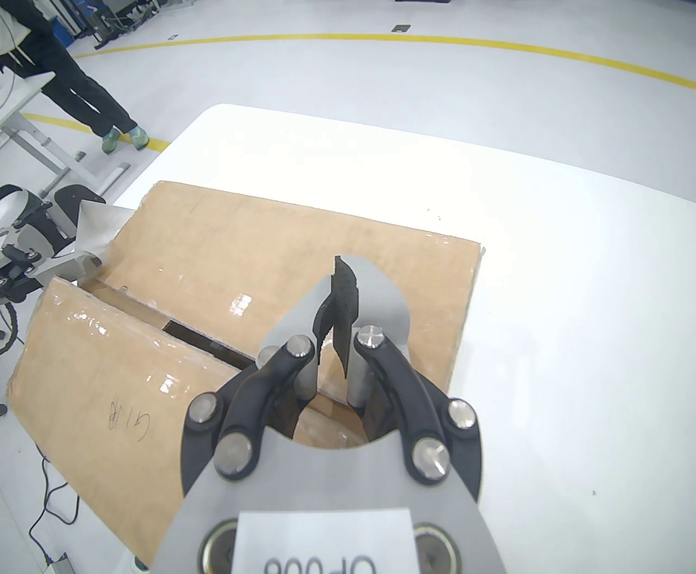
Given the point at column 580, row 322 and the point at column 445, row 32, return the one farther from the camera.
Answer:
the point at column 445, row 32
Given the point at column 501, row 35 and the point at column 205, row 79, return the one farther from the camera.
Answer:
the point at column 205, row 79
Given the point at column 461, row 370 and the point at column 255, row 27, return the one farther from the camera.
Answer:
the point at column 255, row 27
please estimate depth for the point at column 356, row 109
Use m.
Answer:
1.48m
Please compute the straight-line distance between the point at column 255, row 27 and the point at column 205, row 79. Use m.
Answer:
0.86m
distance the point at column 356, row 109 and the point at column 501, row 35
Use m.
Answer:
1.16m
